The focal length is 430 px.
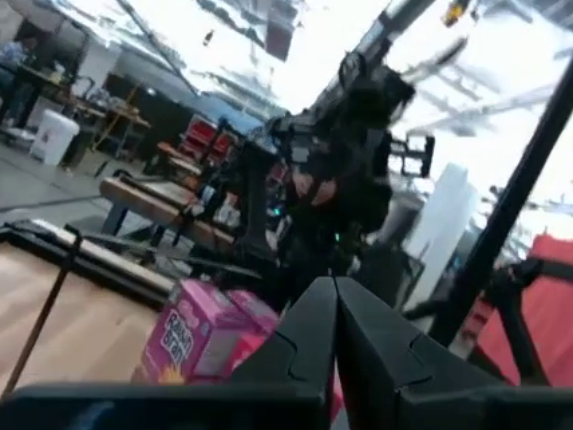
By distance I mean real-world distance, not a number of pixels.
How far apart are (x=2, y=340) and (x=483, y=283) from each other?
2.354 feet

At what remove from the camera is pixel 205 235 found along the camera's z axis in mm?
1739

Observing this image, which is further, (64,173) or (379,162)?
(64,173)

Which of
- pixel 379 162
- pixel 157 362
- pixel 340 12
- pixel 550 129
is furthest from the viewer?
pixel 340 12

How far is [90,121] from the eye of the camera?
5.520 m

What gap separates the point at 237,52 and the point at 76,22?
78.08 inches

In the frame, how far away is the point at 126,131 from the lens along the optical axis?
5.565m

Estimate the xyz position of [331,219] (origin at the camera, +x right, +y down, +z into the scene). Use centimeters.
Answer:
(5.9, 0.5, 56.6)

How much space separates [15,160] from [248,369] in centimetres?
560.8

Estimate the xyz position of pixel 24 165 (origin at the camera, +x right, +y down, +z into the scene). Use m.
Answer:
(-2.856, -0.540, 4.789)

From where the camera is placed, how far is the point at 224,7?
517.3cm

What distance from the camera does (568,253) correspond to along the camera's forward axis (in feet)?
10.230

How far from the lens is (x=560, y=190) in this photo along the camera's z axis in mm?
4359

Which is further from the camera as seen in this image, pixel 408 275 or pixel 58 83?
pixel 58 83

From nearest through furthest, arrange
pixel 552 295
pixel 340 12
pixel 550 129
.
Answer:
1. pixel 550 129
2. pixel 552 295
3. pixel 340 12

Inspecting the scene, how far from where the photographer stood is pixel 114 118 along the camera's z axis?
18.145 ft

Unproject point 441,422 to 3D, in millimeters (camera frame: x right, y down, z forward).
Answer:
(17, 23, 46)

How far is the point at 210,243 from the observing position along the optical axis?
1.739 m

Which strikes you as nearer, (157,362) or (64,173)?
(157,362)

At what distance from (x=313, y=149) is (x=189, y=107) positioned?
208.07 inches

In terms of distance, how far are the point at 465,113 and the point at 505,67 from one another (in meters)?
0.832

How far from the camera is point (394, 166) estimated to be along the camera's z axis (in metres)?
0.556

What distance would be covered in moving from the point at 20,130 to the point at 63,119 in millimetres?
653
